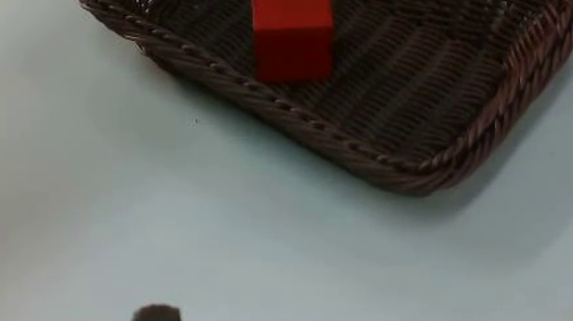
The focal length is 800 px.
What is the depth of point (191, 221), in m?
0.48
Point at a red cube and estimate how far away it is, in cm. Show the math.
Location: (293, 15)
Endpoints: (254, 30), (332, 26)
Apparent span = √((332 - 254)² + (30 - 26)²) = 78 px
Actual span ≈ 4.8 cm
Depth = focal length × actual span / apparent span = 800 × 4.8 / 78 = 49.2 cm
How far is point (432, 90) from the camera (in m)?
0.51
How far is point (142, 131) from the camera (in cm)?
52.8
